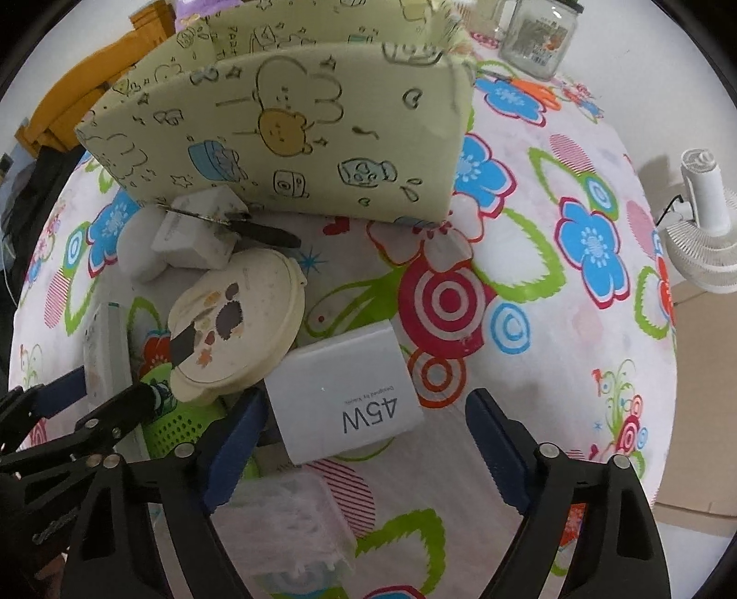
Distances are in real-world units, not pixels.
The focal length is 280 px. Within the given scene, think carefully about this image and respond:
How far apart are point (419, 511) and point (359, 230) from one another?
15.0cm

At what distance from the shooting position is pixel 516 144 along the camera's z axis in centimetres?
17.0

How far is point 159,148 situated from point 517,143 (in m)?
0.239

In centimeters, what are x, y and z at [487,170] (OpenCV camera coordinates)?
(8.2, -9.8, 16.1)

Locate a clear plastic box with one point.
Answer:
(289,520)

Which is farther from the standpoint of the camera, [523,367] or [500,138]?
[500,138]

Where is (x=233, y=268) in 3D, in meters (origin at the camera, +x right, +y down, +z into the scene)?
(-0.067, -0.023, 0.130)

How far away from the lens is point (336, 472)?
11.9 cm

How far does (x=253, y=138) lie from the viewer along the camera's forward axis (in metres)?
0.088

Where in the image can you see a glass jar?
(536,36)

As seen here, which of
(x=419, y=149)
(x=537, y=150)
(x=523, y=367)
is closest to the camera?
(x=419, y=149)

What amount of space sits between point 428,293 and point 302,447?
0.093 meters

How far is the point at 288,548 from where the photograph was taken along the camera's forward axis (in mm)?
88

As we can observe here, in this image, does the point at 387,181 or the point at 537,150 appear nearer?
the point at 387,181

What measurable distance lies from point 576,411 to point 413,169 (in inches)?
6.06

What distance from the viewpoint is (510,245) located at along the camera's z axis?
14.7cm

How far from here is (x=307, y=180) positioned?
0.371 feet

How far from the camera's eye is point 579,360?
0.430 ft

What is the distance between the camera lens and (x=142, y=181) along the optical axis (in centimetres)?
11.3

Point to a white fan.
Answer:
[704, 221]
